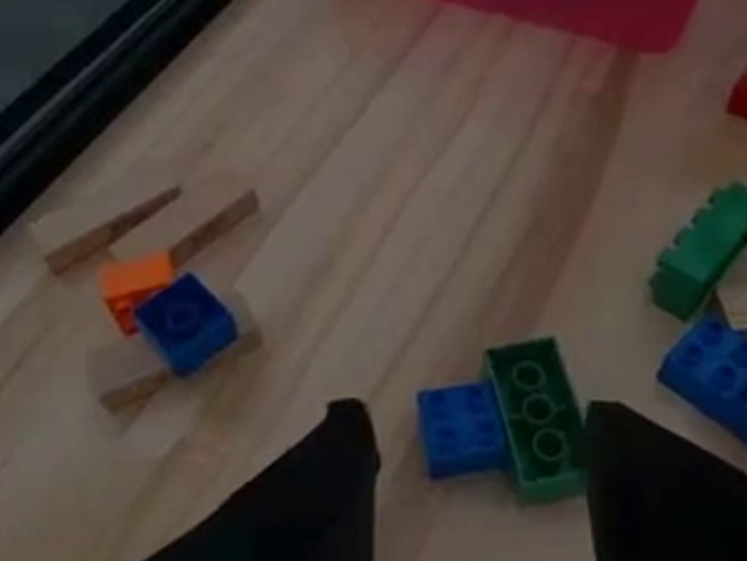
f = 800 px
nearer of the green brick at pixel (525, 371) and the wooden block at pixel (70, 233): the green brick
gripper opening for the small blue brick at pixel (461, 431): 3.3 centimeters
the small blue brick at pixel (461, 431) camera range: 32.5 centimeters
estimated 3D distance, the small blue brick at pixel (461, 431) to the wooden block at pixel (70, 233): 22.3 centimeters
